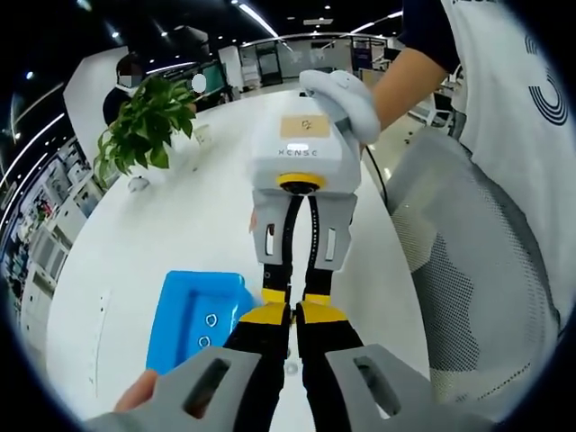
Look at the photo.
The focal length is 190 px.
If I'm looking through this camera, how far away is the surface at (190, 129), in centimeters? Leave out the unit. 49.4
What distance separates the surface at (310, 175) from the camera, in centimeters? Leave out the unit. 9.5
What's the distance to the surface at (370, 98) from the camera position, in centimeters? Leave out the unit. 8.7
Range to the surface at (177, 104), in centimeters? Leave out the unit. 38.7
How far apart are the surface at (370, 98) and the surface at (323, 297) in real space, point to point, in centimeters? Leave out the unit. 14.8
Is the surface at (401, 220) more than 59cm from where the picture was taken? No
